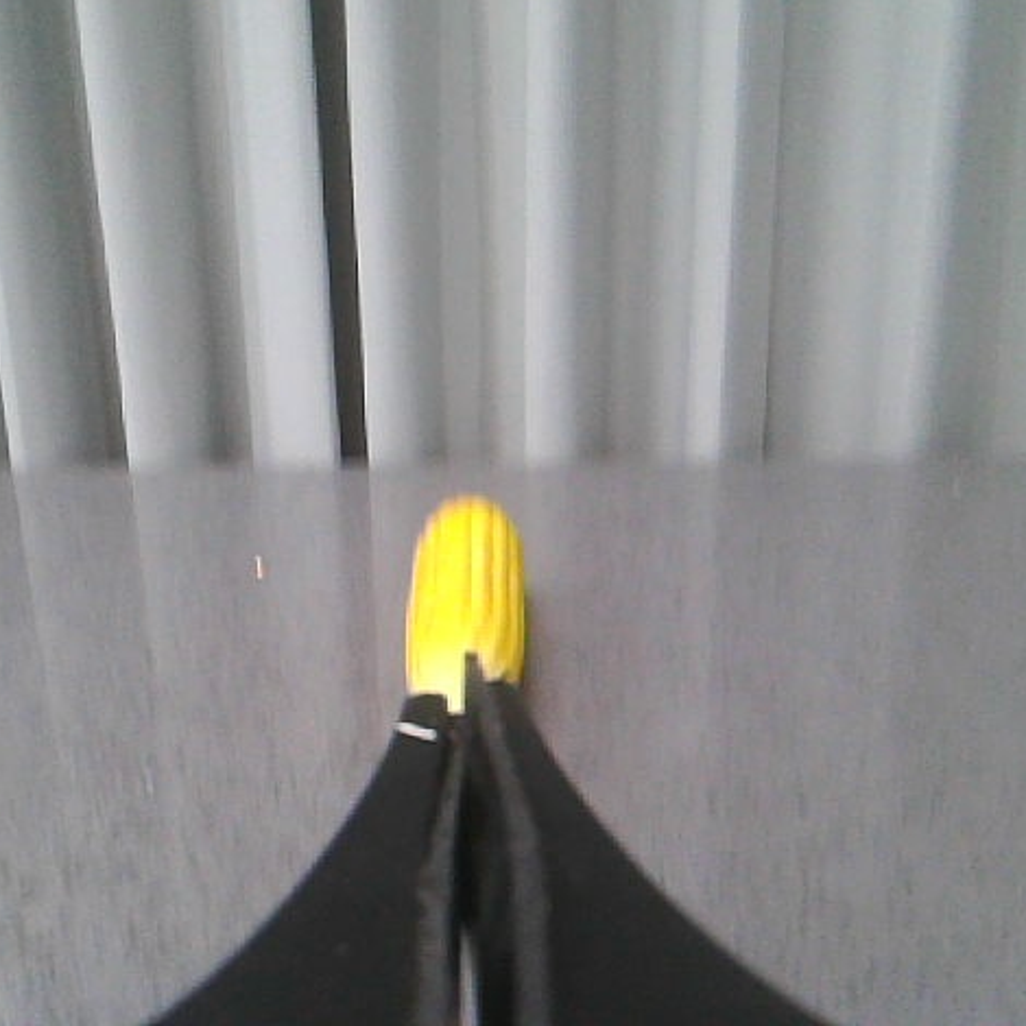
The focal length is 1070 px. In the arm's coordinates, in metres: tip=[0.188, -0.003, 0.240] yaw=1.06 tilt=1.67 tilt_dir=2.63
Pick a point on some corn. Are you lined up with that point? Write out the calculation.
Corn: at (470, 597)
Going straight down, the gripper lands: below the image
Error right in the image ≈ -0.003 m
Error up in the image ≈ 0.279 m
Image right, in the arm's axes = (cos(yaw), sin(yaw)) = (cos(1.06), sin(1.06)) = (0.489, 0.872)
Image up, in the arm's axes = (-sin(yaw), cos(yaw)) = (-0.872, 0.489)
Move = error right × image right + error up × image up = -0.003 × (0.489, 0.872) + 0.279 × (-0.872, 0.489) = (-0.245, 0.134) m
Target = tip + move = (0.188, -0.003) + (-0.245, 0.134) = (-0.057, 0.131) m
Length of the move = √((-0.245)² + 0.134²) = 0.279 m
Lined up (within 0.02 m)? 0.279 ≥ 0.02, so no
